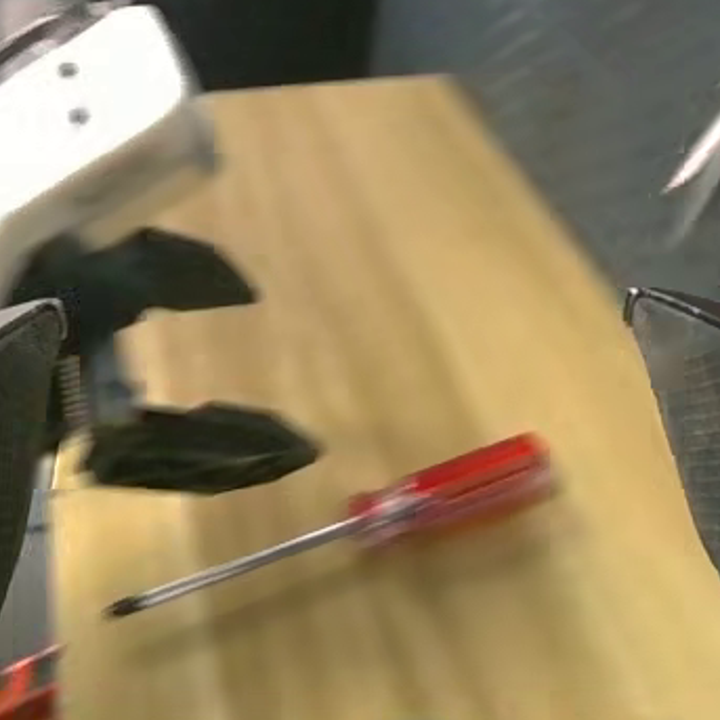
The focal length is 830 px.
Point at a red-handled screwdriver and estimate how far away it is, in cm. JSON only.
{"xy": [498, 479], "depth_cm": 30.9}
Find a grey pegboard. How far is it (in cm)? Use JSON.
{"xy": [590, 34], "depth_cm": 40.6}
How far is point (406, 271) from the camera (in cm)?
42.3
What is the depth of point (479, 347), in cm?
38.4
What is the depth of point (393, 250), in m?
0.436
